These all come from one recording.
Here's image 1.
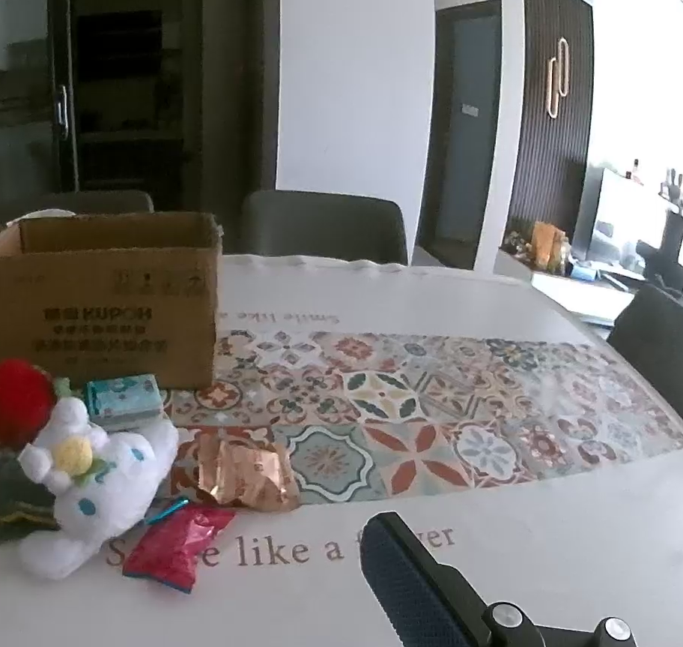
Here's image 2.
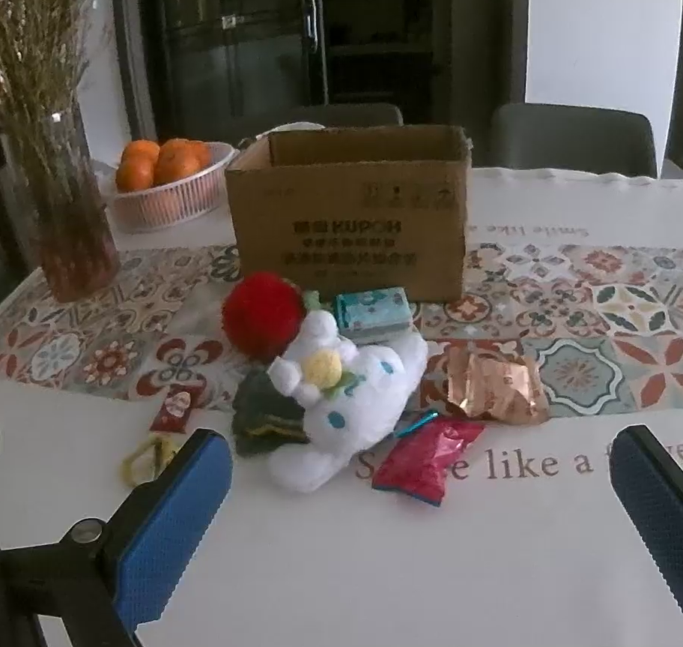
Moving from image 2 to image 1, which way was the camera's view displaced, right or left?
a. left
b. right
b. right
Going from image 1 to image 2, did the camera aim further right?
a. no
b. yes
a. no
